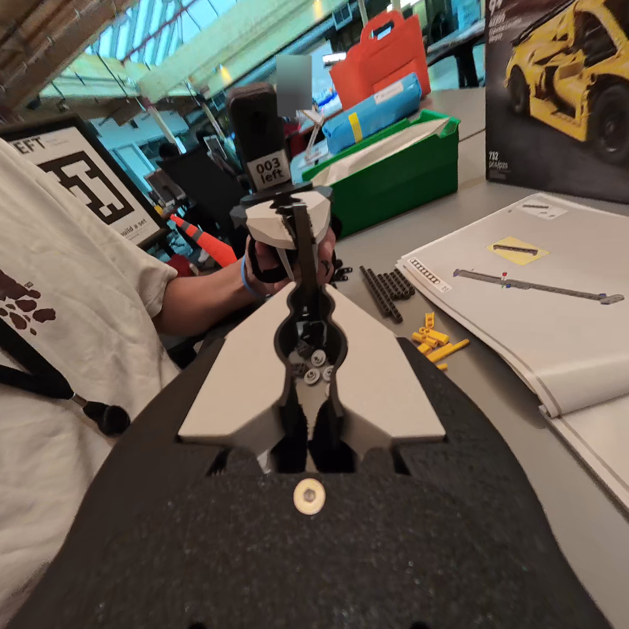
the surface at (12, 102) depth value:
3896mm.
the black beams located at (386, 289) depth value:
335mm.
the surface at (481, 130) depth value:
591mm.
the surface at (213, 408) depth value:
70mm.
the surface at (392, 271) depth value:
368mm.
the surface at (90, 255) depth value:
346mm.
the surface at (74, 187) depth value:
589mm.
